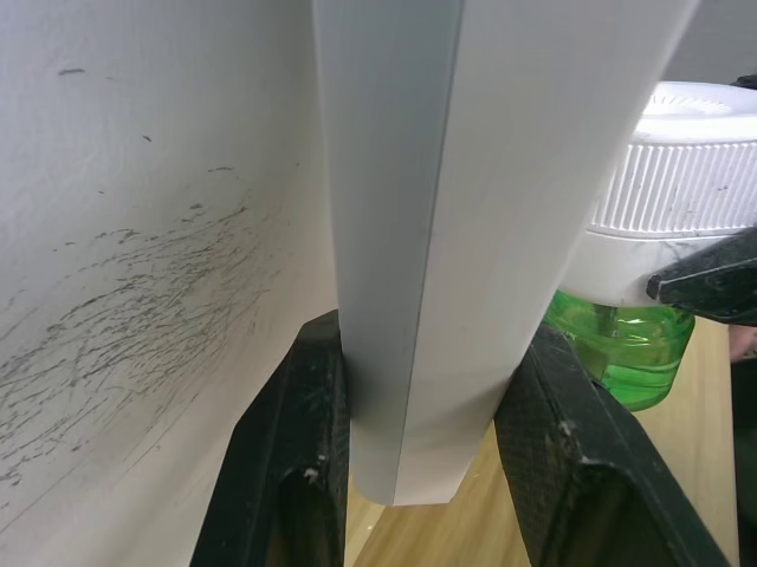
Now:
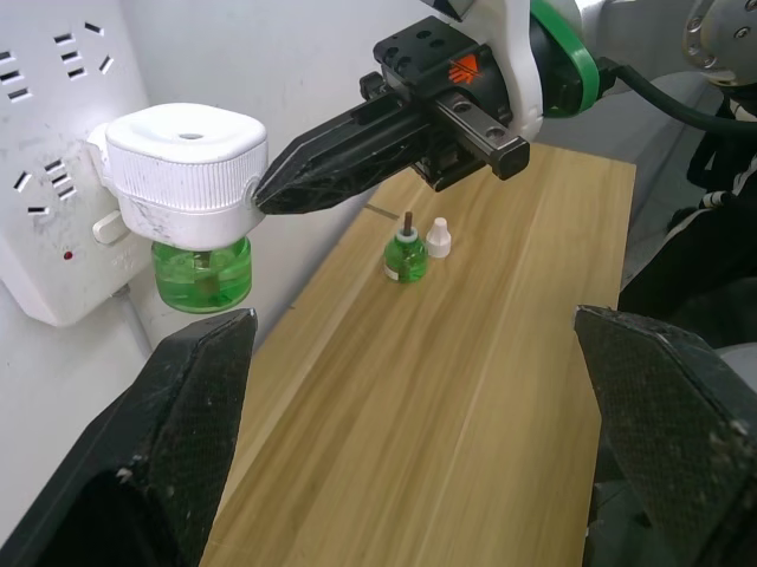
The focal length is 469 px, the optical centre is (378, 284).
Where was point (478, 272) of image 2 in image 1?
hidden
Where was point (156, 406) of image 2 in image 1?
on the gripper
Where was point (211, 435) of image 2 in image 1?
on the gripper
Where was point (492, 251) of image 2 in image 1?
hidden
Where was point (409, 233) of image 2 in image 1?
hidden
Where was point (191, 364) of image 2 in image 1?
on the gripper
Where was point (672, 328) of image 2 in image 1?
on the gripper
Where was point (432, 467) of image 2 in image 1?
out of view
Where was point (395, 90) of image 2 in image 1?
out of view
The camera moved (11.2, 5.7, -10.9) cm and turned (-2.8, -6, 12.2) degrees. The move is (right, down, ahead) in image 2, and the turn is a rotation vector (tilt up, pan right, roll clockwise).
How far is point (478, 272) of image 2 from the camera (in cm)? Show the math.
In image 1: hidden, so can't triangulate
Estimated depth ≈ 48.2 cm
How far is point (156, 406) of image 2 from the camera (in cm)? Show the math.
In image 1: it moves with the camera, so can't triangulate
Estimated depth ≈ 6.3 cm
